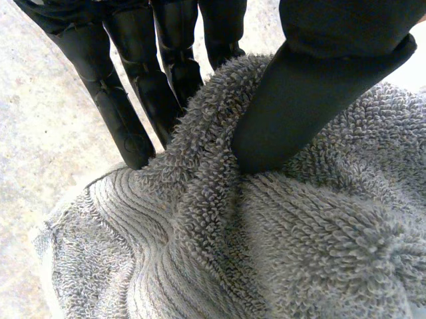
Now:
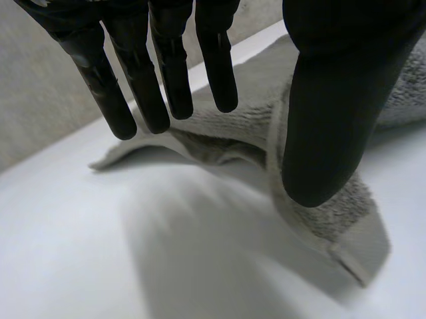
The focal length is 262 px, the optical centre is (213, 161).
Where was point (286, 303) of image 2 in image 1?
out of view
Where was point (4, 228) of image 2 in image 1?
out of view
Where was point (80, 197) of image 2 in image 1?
out of view
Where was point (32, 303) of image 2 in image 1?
out of view
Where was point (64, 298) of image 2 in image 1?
out of view
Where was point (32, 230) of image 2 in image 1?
out of view
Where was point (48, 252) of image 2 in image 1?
out of view
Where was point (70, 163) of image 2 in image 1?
out of view
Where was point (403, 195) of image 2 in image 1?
out of view
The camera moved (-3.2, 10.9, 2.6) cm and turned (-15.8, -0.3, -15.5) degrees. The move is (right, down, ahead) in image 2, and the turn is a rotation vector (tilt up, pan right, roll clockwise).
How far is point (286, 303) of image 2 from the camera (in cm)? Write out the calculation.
In image 1: out of view, so can't triangulate
Depth by eye ≈ 16.3 cm
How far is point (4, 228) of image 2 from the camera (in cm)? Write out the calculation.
In image 1: out of view, so can't triangulate
Depth by eye ≈ 37.2 cm
